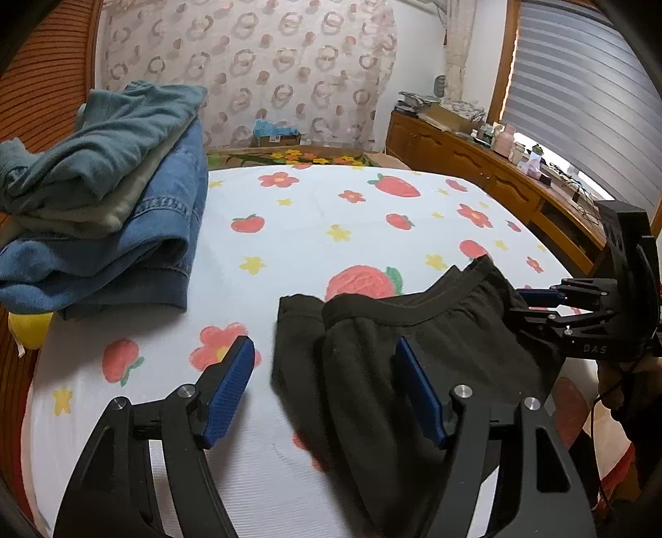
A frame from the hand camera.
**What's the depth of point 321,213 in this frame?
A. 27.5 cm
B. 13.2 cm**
A.

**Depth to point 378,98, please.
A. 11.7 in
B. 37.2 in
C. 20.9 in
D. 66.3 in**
D.

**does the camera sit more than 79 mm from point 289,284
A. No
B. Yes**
B.

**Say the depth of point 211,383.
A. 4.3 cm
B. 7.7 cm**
B.

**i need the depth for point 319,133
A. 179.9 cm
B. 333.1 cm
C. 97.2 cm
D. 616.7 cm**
A.

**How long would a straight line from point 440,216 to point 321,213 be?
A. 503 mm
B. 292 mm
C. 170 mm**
C.

